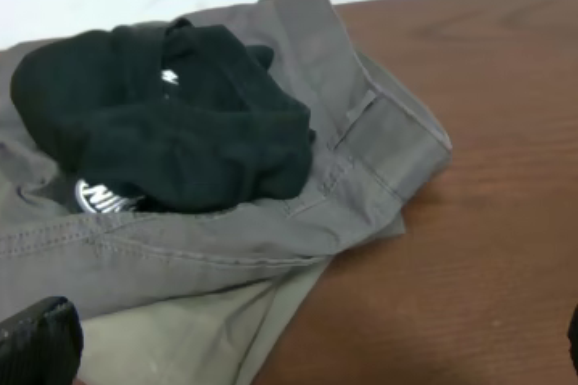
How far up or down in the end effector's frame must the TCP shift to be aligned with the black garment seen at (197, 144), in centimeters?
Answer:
You'd move 4.5 cm down.
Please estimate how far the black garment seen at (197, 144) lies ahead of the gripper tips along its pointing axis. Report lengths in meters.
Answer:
0.161 m in the pointing direction.
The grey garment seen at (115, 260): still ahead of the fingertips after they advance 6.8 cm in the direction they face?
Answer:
yes
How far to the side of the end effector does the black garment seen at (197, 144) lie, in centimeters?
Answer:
6.4 cm to the left, approximately.
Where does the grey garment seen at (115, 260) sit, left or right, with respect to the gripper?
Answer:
Left, I think.
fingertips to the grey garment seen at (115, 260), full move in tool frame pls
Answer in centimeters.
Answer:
It's 9.8 cm to the left, 8.5 cm down and 12.1 cm forward in the gripper's frame.
